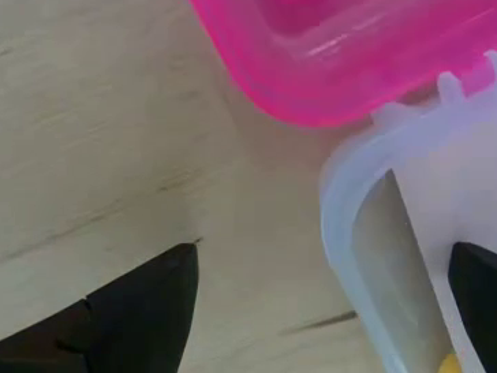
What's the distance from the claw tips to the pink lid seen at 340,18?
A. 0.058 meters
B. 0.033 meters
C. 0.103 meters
A
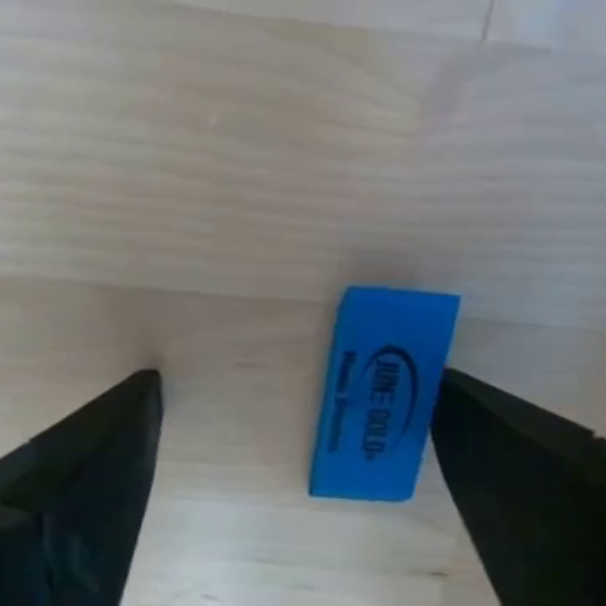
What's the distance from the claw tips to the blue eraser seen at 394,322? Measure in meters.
0.026 meters
